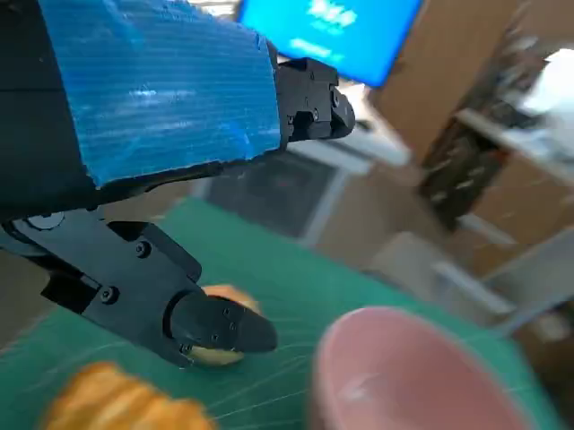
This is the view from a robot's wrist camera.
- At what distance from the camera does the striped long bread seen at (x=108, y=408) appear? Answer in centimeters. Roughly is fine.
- 21 centimeters
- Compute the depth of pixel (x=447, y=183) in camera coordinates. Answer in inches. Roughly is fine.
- 120 inches
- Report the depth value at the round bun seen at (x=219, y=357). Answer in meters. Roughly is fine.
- 0.33 meters
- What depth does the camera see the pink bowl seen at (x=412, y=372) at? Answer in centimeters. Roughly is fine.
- 35 centimeters
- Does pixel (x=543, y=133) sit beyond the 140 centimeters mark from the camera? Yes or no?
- yes
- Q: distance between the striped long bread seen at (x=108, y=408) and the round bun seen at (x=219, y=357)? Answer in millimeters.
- 124 millimeters
